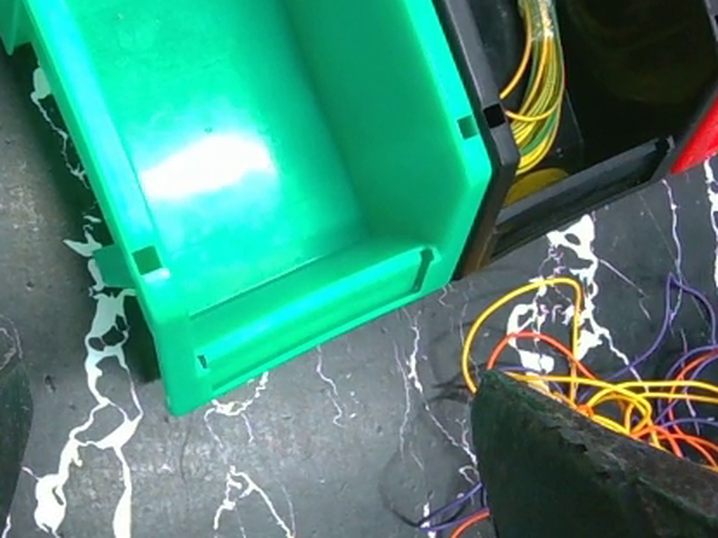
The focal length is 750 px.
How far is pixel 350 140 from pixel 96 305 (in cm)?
11.8

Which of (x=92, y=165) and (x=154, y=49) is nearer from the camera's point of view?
(x=92, y=165)

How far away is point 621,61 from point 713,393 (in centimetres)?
18.1

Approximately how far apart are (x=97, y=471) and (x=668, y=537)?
0.763 ft

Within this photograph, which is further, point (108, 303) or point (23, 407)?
point (108, 303)

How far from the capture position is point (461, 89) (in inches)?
9.73

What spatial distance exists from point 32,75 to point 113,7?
40mm

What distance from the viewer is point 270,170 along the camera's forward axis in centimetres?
29.8

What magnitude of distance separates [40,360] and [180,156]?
9.3 cm

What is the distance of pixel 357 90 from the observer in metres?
0.28

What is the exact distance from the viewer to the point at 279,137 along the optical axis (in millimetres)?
300

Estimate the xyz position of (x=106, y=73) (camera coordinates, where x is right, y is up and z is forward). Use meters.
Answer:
(-0.094, 0.073, 0.269)

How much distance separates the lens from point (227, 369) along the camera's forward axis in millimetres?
254

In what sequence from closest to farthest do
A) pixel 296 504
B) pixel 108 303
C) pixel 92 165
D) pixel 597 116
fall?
1. pixel 92 165
2. pixel 108 303
3. pixel 296 504
4. pixel 597 116

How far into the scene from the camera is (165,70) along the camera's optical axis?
0.28m

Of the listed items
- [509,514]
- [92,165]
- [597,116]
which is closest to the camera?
[509,514]

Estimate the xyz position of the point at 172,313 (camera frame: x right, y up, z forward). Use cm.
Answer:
(-5.2, -1.3, 20.4)

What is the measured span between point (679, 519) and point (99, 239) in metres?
0.23

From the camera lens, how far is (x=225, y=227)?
28.9 centimetres

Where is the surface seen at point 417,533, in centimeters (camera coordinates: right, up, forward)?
(2.5, -11.5, 32.9)

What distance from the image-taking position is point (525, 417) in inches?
4.83

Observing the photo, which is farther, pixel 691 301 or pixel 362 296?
pixel 691 301

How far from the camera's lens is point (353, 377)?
31.6cm
